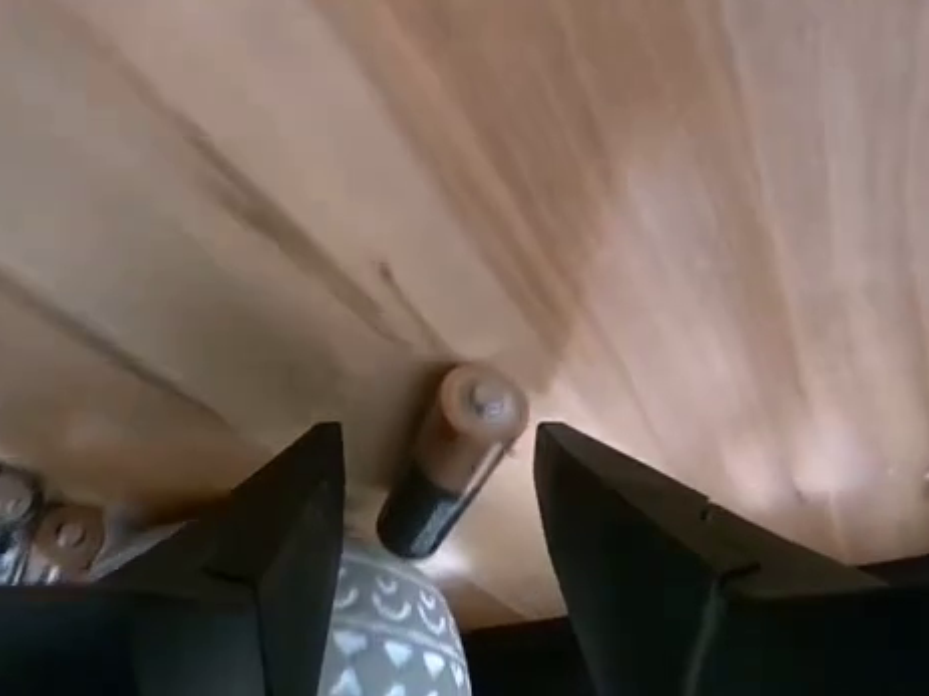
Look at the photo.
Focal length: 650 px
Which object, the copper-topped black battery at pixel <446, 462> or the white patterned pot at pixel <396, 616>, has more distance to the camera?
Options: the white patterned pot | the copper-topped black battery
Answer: the white patterned pot
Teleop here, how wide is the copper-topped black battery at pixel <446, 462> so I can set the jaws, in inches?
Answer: 0.5 in
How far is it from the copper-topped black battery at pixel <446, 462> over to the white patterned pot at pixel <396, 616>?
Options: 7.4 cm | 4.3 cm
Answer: 4.3 cm
